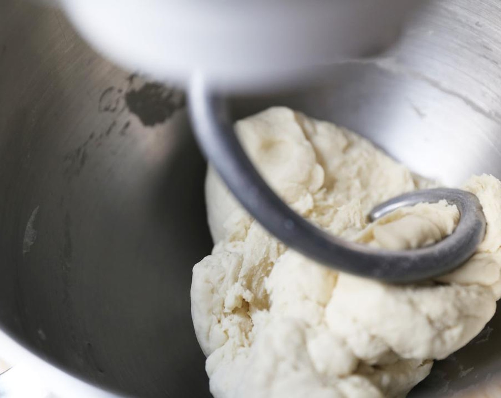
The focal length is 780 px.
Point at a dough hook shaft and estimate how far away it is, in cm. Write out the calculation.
Pixel: (315, 237)
Endpoints: (199, 143), (455, 267)
Size in pixels = sqrt((455 - 199)^2 + (267 - 143)^2) = 284 px
Actual size: about 10.5 cm
Distance from the camera = focal length * actual size / size in pixels = 780 * 10.5 / 284 = 28.8 cm
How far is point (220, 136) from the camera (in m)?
0.28
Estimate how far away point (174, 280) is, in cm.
40.2
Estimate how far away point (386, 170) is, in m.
0.42
